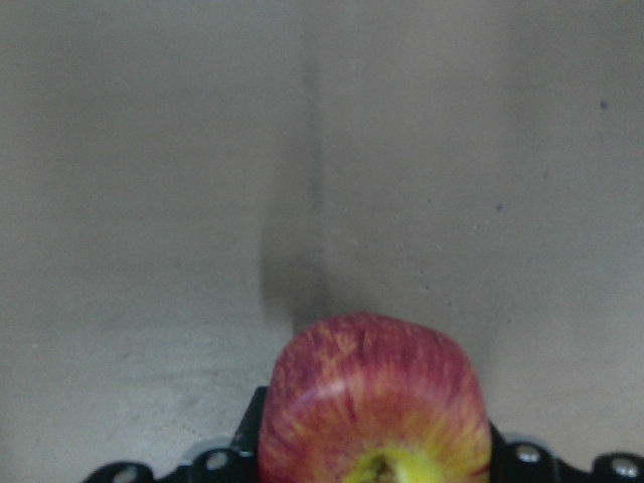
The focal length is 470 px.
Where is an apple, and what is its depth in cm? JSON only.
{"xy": [374, 399], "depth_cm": 10.6}
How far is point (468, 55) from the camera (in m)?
0.153
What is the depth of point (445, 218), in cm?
16.0
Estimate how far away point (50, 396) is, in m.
0.170
